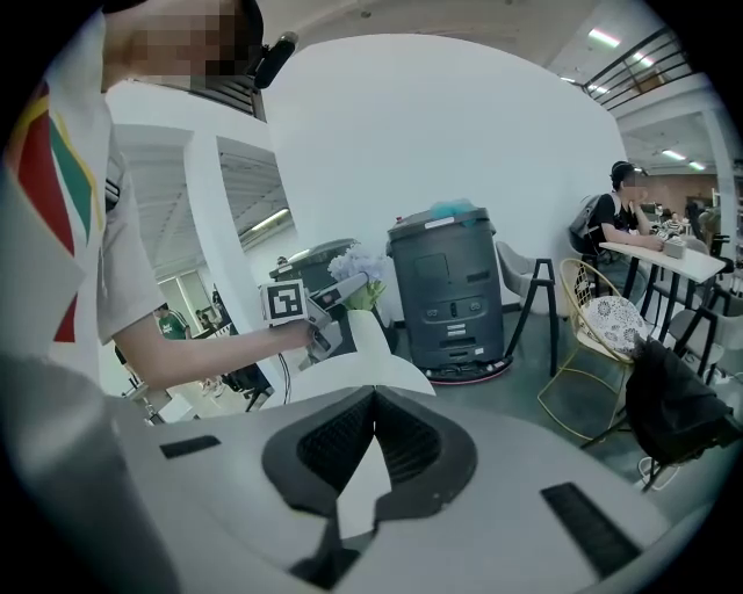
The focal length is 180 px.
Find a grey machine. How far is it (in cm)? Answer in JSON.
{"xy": [447, 285], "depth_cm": 85.5}
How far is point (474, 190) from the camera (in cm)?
122.2
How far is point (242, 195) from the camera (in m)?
2.55
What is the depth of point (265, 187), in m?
2.68
